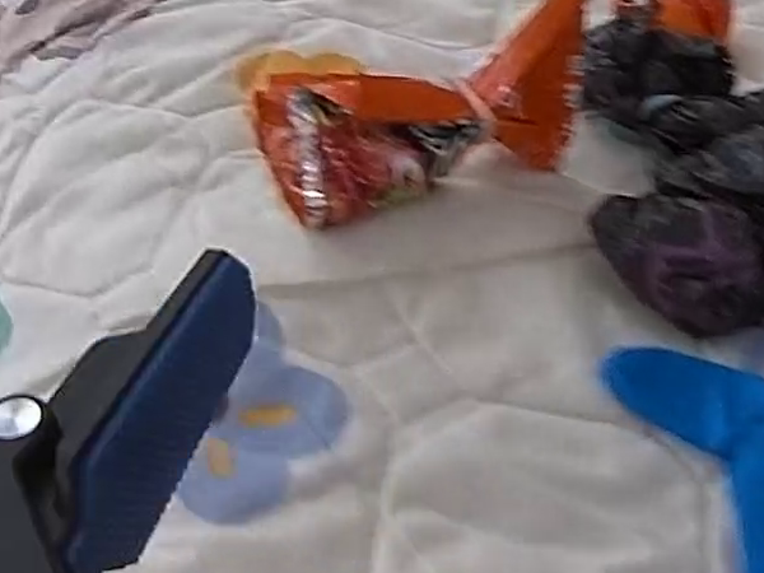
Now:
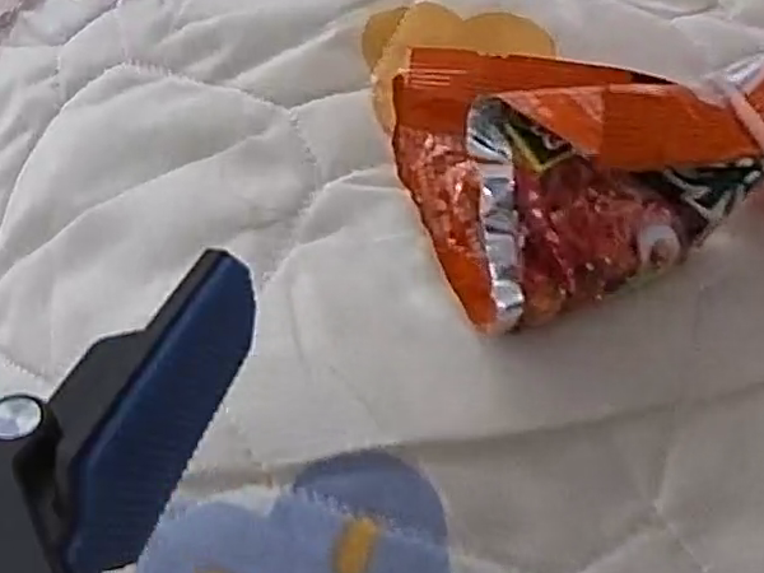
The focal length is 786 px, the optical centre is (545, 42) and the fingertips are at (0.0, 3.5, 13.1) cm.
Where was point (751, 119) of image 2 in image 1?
[470, 95]
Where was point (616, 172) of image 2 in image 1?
[374, 125]
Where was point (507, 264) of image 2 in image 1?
[314, 183]
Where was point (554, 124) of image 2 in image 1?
[336, 97]
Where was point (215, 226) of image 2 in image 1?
[149, 186]
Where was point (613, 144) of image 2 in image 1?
[368, 105]
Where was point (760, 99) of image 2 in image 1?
[475, 83]
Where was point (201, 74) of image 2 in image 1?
[135, 102]
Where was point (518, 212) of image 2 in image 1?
[319, 151]
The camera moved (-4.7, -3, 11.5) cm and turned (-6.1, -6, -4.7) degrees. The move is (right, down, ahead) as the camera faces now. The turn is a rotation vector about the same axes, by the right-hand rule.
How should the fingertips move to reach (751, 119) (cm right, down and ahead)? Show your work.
In image 1: (470, 95)
Lens distortion: small
Corrected for the turn = (470, 95) rotated by (6.1, 6, 4.7) degrees = (552, 8)
Parallax in x = 552 - 751 = -199 px
Pixels from centre = 552 - 545 = 7 px
Depth = (focal length * move right - pixels from centre * move ahead) / parallax = (786 * (-4.7) - 7 * 11.5) / (-199) = (-3694.2 - 80.5) / (-199) = -3774.7 / (-199) = 19.0 cm
Right of the camera ~ 5.1 cm
Down from the camera ~ 1.9 cm
From the fingertips = (right, down, depth) - fingertips = (5.1, 1.9, 19.0) - (0.0, 3.5, 13.1) = (5.1, -1.6, 5.9) cm
Between the fingers? no
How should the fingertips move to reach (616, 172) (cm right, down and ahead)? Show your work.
In image 1: (374, 125)
Lens distortion: small
Corrected for the turn = (374, 125) rotated by (6.1, 6, 4.7) degrees = (456, 30)
Parallax in x = 456 - 616 = -160 px
Pixels from centre = 456 - 545 = -89 px
Depth = (focal length * move right - pixels from centre * move ahead) / parallax = (786 * (-4.7) - (-89) * 11.5) / (-160) = (-3694.2 - (-1023.5)) / (-160) = -2670.7 / (-160) = 16.7 cm
Right of the camera = (x - centre x) * depth / focal length = (616 - 545) * 16.7 / 786 = 1.5 cm
Down from the camera = (y - centre y) * depth / focal length = (172 - 42) * 16.7 / 786 = 2.8 cm
From the fingertips = (right, down, depth) - fingertips = (1.5, 2.8, 16.7) - (0.0, 3.5, 13.1) = (1.5, -0.7, 3.6) cm
Between the fingers? no
